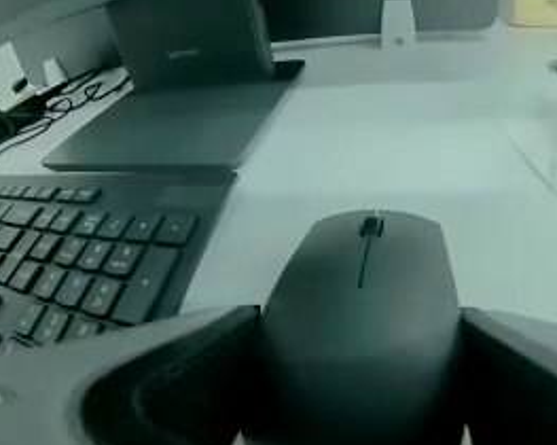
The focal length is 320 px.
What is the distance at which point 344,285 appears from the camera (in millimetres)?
105

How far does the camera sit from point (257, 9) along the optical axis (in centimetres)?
24.0

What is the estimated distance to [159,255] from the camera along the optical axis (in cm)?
14.1

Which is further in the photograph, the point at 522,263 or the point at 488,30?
the point at 488,30

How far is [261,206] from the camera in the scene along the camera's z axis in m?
0.174

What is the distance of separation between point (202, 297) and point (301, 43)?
0.361m

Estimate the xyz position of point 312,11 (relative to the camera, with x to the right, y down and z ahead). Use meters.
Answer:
(0.032, -0.255, 0.337)

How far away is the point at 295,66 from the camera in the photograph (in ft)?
0.961

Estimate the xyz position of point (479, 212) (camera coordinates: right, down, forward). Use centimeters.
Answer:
(9.5, -0.2, 13.4)

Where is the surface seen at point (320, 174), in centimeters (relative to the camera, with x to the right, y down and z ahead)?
(2.4, -2.7, 18.2)

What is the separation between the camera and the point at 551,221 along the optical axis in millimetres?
118

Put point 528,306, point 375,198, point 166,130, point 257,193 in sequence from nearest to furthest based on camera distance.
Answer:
point 528,306
point 375,198
point 257,193
point 166,130

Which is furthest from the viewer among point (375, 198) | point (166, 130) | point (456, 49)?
point (456, 49)

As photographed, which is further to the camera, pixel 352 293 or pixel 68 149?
pixel 68 149

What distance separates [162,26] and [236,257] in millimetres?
248

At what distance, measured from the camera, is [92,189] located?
189 mm

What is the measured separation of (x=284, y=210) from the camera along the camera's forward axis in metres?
0.169

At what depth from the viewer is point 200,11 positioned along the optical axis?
9.82 inches

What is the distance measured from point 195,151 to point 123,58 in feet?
0.635

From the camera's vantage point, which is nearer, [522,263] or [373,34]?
[522,263]

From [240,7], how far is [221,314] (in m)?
0.246

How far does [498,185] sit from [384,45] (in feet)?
0.842

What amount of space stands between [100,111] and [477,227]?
0.407 meters
